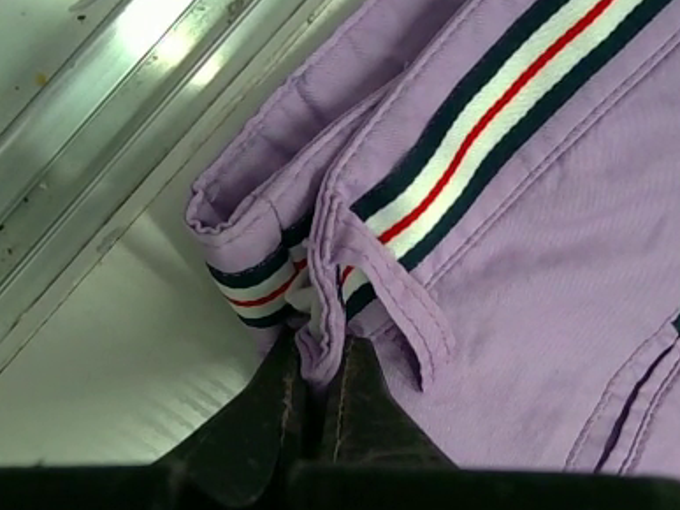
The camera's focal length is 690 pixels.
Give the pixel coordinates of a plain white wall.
No plain white wall in view.
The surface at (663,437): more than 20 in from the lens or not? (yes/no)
No.
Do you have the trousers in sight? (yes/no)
Yes.
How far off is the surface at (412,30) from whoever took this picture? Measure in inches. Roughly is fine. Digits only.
6
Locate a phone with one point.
Not visible.
